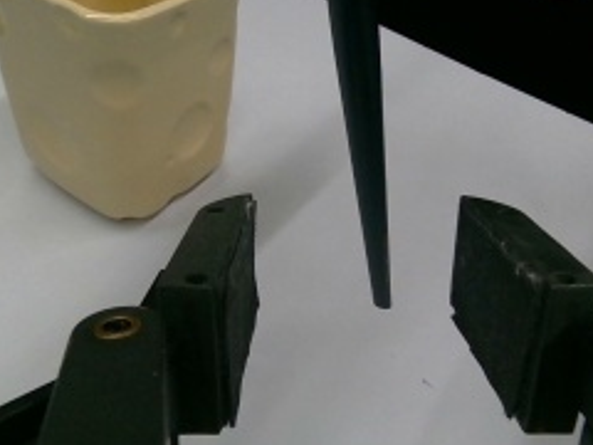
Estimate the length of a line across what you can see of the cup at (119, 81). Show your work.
True span ~ 9.6 cm
Edge pixels: (3, 81), (231, 81)
Span in the image = 231 - 3 = 228 px
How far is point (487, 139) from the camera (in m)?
0.370
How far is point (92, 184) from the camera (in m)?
0.245
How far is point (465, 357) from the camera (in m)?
0.252
